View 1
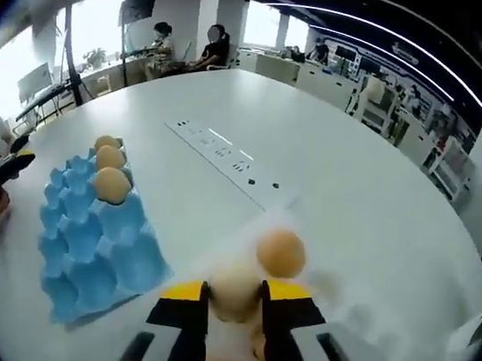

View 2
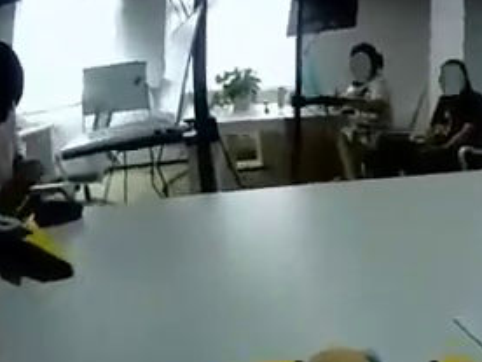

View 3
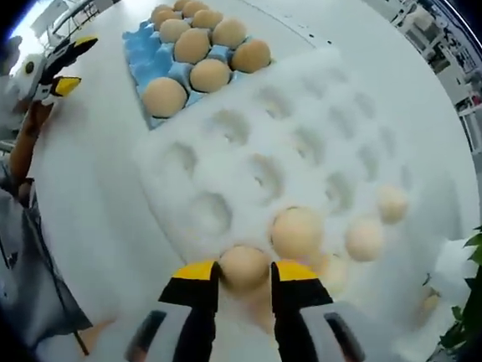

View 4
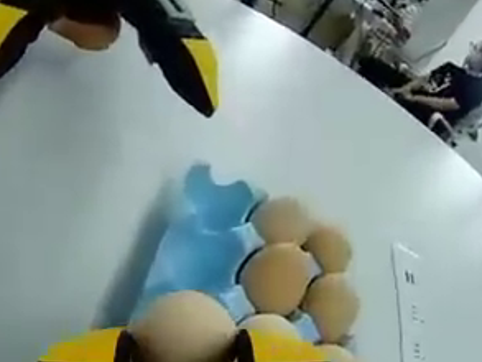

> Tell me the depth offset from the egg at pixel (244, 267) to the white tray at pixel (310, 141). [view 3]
approximately 4.8 cm
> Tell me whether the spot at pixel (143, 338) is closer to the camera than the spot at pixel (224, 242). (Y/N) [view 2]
Y
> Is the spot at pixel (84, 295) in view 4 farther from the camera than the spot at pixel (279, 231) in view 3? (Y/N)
Y
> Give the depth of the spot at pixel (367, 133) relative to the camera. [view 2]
approximately 225.2 cm
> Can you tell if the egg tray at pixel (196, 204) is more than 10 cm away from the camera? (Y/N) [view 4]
Y
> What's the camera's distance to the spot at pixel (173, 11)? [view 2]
approximately 423.9 cm
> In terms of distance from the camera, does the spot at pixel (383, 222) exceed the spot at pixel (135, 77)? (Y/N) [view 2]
N
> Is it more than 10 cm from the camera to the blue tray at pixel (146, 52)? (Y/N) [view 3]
Y
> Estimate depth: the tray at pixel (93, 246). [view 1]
approximately 12.4 cm
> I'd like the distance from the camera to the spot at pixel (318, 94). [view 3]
approximately 15.5 cm
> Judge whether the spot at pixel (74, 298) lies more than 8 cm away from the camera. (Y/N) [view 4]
Y
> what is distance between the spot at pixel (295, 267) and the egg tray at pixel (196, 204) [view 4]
approximately 7.4 cm
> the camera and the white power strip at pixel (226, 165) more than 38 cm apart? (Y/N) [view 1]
N
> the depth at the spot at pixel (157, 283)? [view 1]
approximately 11.1 cm
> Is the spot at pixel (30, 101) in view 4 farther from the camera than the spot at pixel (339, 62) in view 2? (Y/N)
N
